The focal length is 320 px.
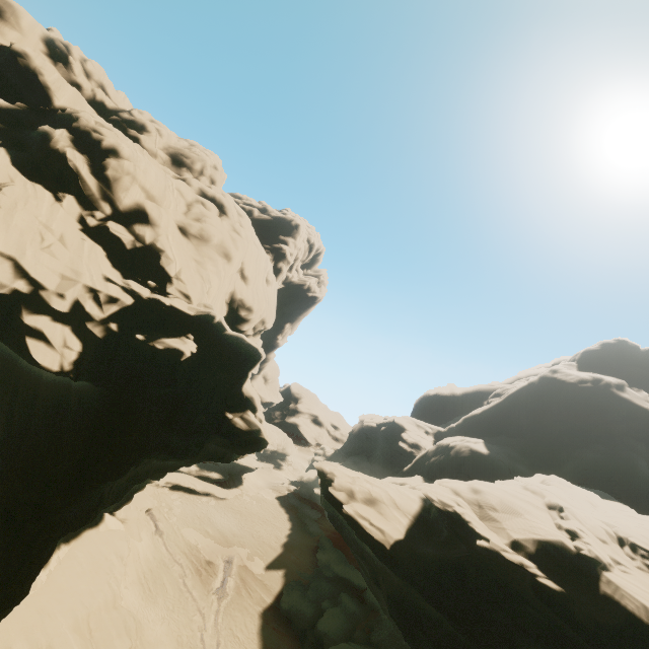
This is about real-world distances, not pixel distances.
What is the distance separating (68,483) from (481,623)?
21.6m

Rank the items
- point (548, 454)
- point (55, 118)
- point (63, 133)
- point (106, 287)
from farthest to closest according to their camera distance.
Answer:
point (548, 454) → point (55, 118) → point (63, 133) → point (106, 287)

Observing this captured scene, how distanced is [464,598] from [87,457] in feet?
68.3

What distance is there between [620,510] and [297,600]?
103 ft

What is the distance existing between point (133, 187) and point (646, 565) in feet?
127

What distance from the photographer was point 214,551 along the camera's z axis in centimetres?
3566

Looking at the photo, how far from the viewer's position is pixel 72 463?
47.3ft

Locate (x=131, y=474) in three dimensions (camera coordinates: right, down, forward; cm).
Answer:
(-1122, 869, 1884)

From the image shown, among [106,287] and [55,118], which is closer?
[106,287]

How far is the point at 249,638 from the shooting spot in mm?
28312

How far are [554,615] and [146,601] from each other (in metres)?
30.3

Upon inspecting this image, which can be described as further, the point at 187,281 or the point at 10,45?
the point at 10,45

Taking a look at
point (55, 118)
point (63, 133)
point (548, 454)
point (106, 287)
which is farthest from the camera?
point (548, 454)

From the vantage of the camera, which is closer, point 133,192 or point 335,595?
point 133,192

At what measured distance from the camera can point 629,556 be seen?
1850cm

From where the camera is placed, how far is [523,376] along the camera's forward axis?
7012cm

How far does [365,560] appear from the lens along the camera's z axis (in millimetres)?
24938

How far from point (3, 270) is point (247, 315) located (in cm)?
1699

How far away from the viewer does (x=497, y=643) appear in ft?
53.9

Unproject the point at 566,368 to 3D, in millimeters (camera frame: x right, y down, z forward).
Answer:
(40666, 7417, 54562)

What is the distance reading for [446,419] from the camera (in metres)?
74.6

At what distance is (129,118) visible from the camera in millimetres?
33781

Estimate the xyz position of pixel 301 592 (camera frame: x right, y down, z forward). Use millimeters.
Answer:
(-2382, 28000, 33875)
